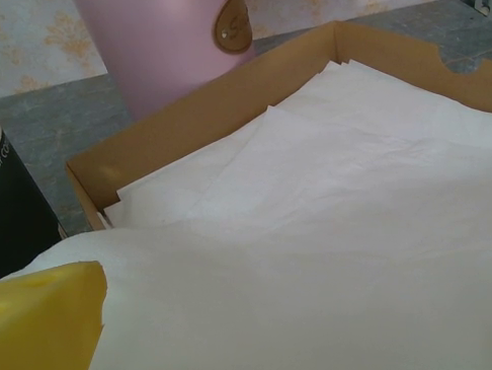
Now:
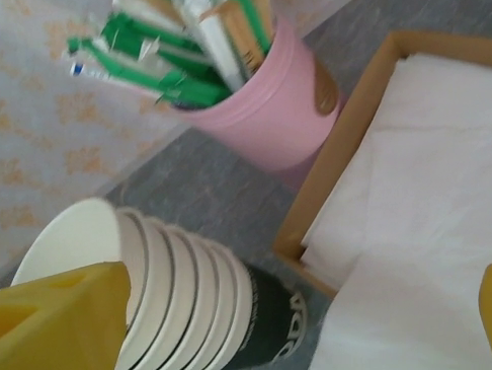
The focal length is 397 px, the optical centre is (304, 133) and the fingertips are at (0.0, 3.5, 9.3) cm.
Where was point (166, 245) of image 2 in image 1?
out of view
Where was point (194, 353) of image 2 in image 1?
out of view
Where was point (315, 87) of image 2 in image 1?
[222, 10]
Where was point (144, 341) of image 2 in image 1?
out of view
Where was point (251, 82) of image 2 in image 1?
out of view
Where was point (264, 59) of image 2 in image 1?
out of view
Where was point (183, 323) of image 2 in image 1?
out of view
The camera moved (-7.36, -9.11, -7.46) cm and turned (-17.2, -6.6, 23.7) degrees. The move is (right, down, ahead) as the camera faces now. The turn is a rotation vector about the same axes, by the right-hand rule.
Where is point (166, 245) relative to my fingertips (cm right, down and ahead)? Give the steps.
Same point in image 1: out of view, so can't triangulate
Depth by eye ≈ 21.2 cm
Right of the camera = (x − centre x) × depth ÷ focal length = (166 − 304) × 21.2 ÷ 397 = -7.4 cm
Down from the camera = (y − centre y) × depth ÷ focal length = (245 − 133) × 21.2 ÷ 397 = 6.0 cm
From the fingertips = (right, down, depth) − fingertips = (-7.4, 6.0, 21.2) − (0.0, 3.5, 9.3) = (-7.4, 2.5, 11.9) cm
Between the fingers? no
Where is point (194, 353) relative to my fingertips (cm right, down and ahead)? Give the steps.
Same point in image 1: out of view, so can't triangulate
Depth by eye ≈ 22.0 cm
Right of the camera ≈ -6.2 cm
Down from the camera ≈ 12.3 cm
From the fingertips = (right, down, depth) − fingertips = (-6.2, 12.3, 22.0) − (0.0, 3.5, 9.3) = (-6.2, 8.8, 12.7) cm
Between the fingers? no
